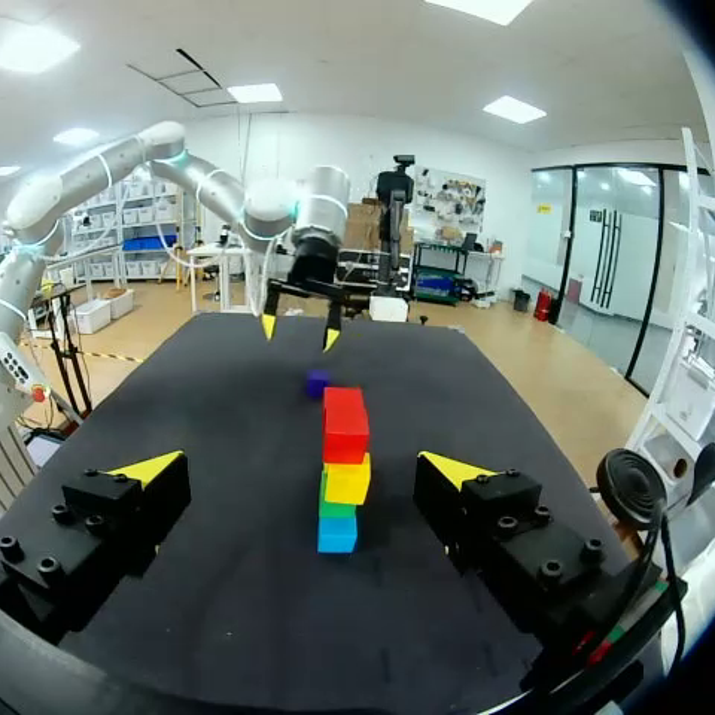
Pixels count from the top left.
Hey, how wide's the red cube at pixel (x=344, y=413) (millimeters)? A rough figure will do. 31 mm
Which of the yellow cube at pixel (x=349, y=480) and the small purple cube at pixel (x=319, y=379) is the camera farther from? the small purple cube
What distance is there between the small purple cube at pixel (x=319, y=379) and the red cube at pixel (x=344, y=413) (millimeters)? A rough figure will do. 226 mm
